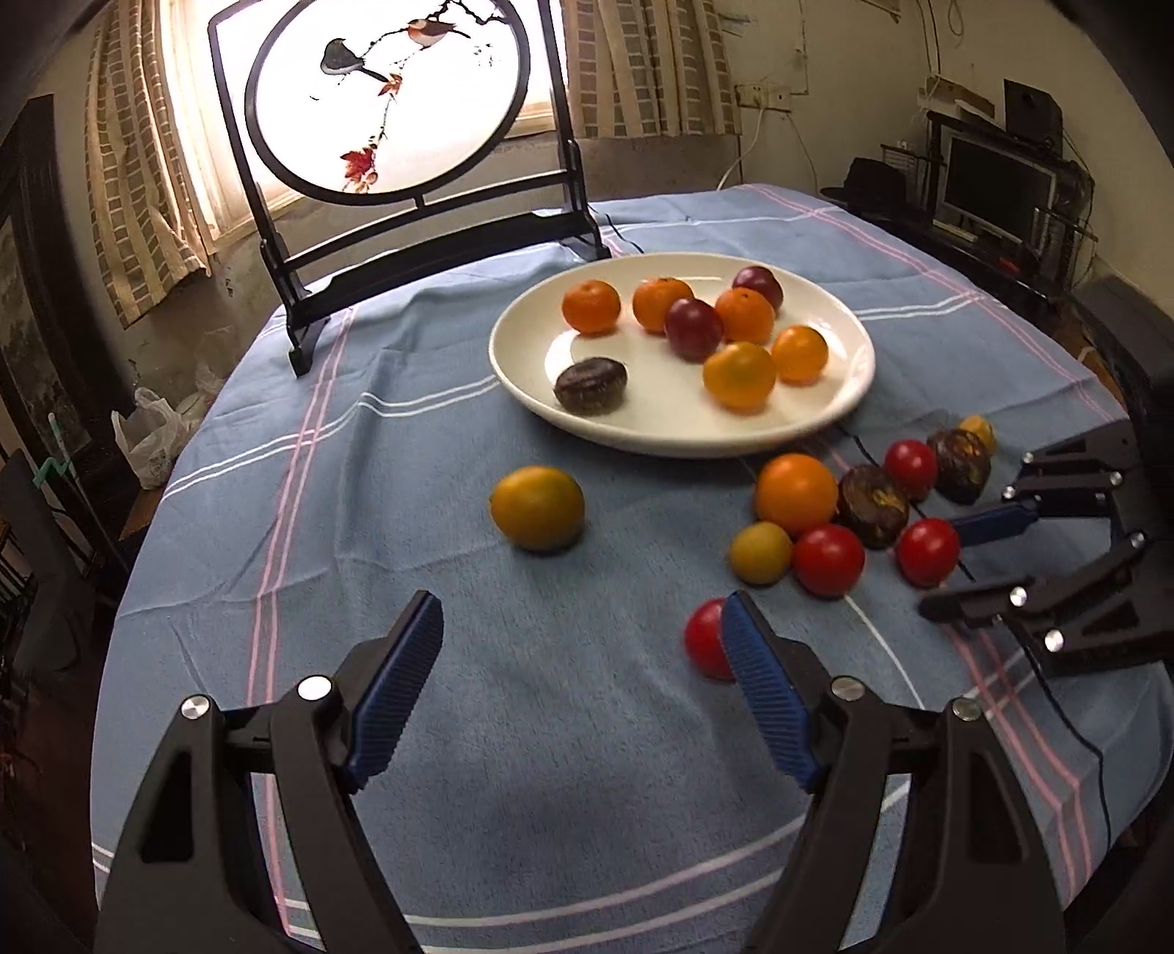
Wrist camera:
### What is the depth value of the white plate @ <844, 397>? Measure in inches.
roughly 8.2 in

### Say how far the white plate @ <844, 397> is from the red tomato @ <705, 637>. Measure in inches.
roughly 6.1 in

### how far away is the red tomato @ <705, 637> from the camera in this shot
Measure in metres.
roughly 0.145 m

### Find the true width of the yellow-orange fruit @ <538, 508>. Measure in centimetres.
roughly 4.2 cm

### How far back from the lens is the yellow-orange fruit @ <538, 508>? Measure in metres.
roughly 0.189 m

